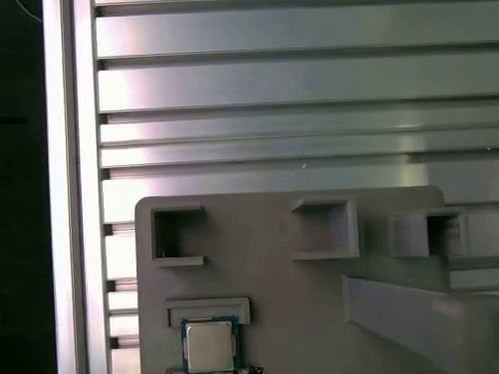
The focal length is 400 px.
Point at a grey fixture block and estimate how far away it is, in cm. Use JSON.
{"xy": [415, 227], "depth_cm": 24.4}
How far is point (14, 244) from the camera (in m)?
1.123
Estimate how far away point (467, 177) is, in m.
0.285
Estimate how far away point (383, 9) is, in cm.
28.9
